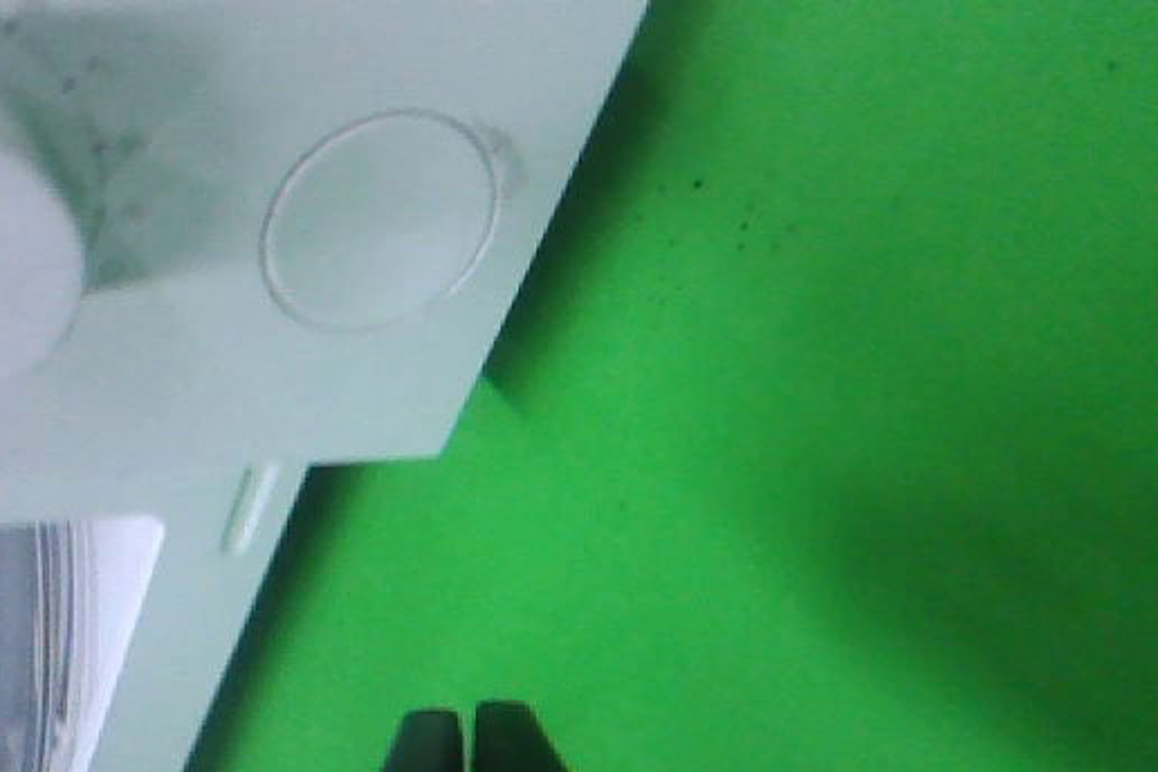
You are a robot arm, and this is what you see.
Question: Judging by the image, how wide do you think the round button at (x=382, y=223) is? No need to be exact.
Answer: Around 3cm across.

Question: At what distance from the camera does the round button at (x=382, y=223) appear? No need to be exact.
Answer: Roughly 14cm.

